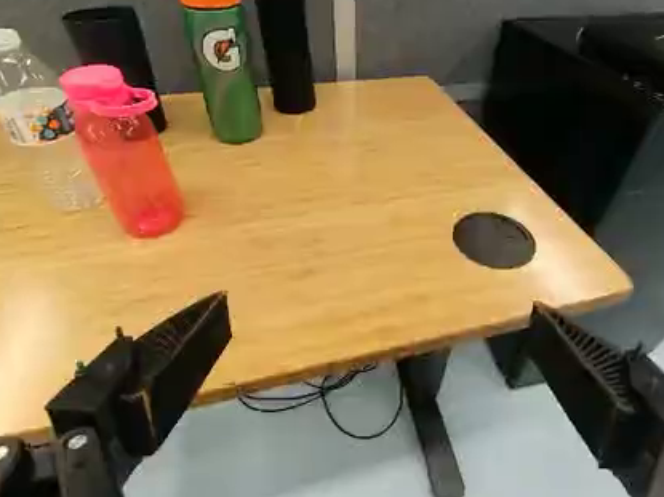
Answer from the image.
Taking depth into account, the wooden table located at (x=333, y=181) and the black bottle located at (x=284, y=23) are 260 millimeters apart.
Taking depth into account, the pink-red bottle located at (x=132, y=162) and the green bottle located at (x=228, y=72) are 212 millimeters apart.
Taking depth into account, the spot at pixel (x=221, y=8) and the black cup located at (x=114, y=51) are 165 millimeters apart.
